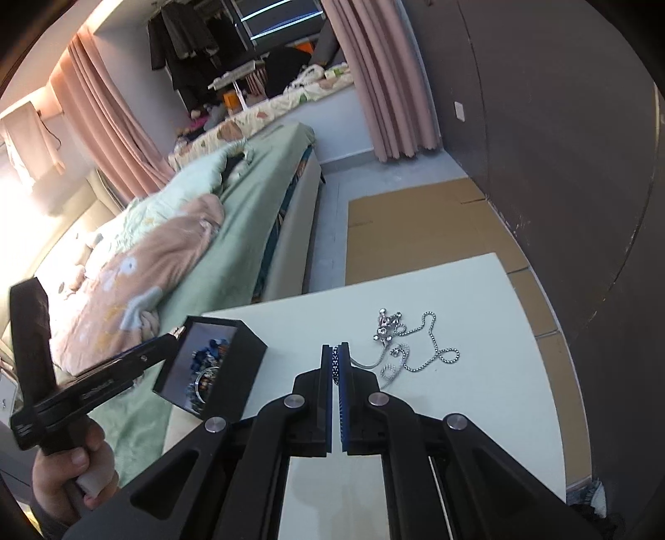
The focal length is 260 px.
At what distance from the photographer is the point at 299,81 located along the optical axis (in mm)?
1320

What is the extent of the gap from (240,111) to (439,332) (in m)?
1.92

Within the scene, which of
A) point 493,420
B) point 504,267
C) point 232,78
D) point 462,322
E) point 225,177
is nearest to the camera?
point 493,420

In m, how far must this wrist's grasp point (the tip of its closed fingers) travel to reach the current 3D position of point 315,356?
0.15

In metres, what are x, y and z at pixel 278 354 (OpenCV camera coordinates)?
(-0.065, 0.083, 0.291)

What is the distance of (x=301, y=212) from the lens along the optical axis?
1.01 metres

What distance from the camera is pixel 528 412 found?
149 mm

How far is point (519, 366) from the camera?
0.587 ft

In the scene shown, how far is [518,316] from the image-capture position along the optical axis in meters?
0.21

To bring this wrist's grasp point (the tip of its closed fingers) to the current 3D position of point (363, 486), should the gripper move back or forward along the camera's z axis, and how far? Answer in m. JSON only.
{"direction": "forward", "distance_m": 0.038}

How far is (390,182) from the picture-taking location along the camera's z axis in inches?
53.11

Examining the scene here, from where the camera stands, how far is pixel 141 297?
410 mm

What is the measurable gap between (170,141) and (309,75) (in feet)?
4.40

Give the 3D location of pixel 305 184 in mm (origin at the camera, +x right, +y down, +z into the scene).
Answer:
(-128, -471, 1131)

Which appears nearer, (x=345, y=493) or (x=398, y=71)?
(x=345, y=493)

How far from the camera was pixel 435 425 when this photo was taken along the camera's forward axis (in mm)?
69

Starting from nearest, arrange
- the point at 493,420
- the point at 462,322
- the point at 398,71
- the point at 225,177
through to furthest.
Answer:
1. the point at 493,420
2. the point at 462,322
3. the point at 225,177
4. the point at 398,71

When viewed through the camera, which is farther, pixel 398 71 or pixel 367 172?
pixel 367 172

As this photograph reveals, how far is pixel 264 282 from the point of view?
66.6 centimetres

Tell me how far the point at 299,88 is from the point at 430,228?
1.23 meters

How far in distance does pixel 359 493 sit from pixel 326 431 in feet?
0.54

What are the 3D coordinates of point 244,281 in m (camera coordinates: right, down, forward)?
(-0.198, -0.006, 0.549)

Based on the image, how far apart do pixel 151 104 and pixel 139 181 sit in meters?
0.74

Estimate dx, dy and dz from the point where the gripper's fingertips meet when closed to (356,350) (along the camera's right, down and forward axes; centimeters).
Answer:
(2.4, 3.2, 13.1)

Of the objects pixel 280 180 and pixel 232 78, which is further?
pixel 232 78

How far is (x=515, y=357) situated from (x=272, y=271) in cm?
62.9

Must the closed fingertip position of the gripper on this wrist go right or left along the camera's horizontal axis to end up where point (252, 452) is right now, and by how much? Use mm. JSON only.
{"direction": "left", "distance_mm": 22}
